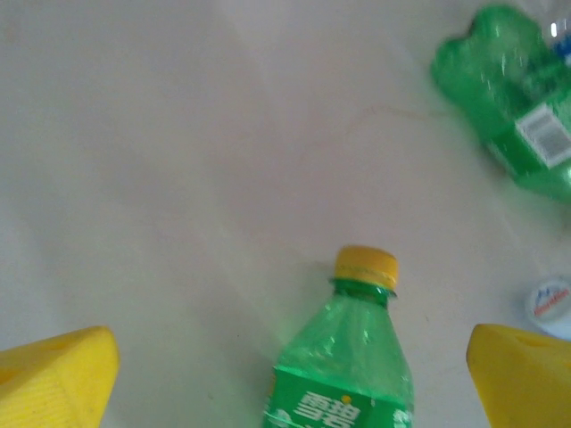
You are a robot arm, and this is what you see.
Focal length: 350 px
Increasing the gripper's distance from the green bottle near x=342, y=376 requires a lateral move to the left.
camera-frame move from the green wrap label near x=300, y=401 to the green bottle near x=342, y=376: 1.6 cm right, 1.1 cm up and 0.2 cm back
